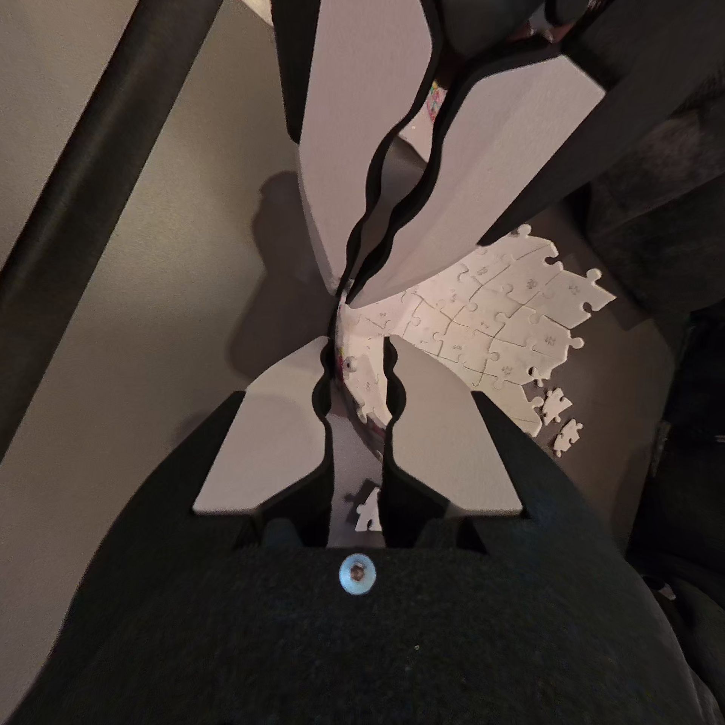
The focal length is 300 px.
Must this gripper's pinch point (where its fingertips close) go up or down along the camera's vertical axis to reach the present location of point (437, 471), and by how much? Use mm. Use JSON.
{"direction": "down", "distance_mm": 35}

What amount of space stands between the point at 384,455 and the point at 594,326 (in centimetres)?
32.8

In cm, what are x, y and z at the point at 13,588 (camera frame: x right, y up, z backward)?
(-13.9, -9.0, -12.1)

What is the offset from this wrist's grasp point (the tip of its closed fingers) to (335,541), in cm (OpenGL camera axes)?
(-1.5, -12.0, -4.4)

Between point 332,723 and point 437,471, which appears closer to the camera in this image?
point 332,723

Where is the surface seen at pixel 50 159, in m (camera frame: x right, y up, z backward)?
(-0.119, 0.077, -0.116)

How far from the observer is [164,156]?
0.434 feet

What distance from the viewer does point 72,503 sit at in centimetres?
12.7

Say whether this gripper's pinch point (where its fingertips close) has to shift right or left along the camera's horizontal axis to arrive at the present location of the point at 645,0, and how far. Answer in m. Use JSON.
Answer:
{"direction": "right", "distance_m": 0.053}

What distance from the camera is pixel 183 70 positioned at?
0.435 feet

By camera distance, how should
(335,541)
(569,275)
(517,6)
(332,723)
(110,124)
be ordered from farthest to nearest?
(335,541), (569,275), (110,124), (517,6), (332,723)

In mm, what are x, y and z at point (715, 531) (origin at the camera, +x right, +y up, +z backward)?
(374, -179, -322)

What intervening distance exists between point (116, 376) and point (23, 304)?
1.54 inches

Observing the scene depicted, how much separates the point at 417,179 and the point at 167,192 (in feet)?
0.463

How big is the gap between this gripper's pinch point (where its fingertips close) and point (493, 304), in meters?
0.091

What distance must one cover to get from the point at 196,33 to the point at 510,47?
145 millimetres

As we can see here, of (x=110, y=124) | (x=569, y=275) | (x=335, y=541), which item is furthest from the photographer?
(x=335, y=541)

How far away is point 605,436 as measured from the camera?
1.087 ft

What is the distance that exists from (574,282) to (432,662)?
176mm

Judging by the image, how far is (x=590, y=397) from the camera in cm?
31.1

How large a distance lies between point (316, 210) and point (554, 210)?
10.03 inches

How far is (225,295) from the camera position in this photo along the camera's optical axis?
14.8cm

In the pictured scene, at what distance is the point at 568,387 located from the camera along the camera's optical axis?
0.291 m

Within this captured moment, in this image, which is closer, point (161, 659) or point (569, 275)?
point (161, 659)

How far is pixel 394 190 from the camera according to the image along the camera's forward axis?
7.33 inches

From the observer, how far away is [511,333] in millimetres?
182

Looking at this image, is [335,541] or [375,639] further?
[335,541]
